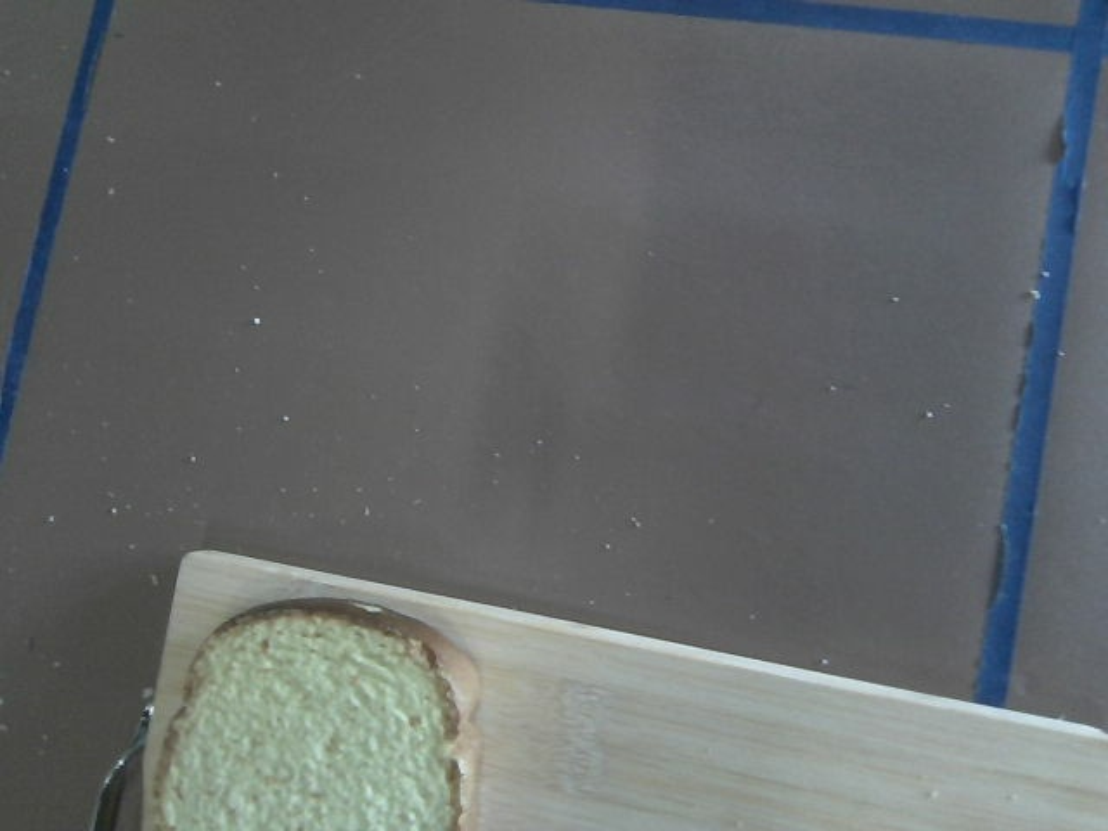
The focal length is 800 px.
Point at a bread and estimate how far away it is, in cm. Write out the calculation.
Position in the image: (324, 714)
Endpoints: (177, 715), (471, 715)
Span in the image = 471 - 177 = 294 px
Actual span ≈ 10.7 cm
Distance from the camera = focal length · actual span / span in the image = 800 · 10.7 / 294 = 29.1 cm
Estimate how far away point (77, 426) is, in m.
0.34
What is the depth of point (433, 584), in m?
0.31
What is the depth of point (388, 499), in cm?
31.9
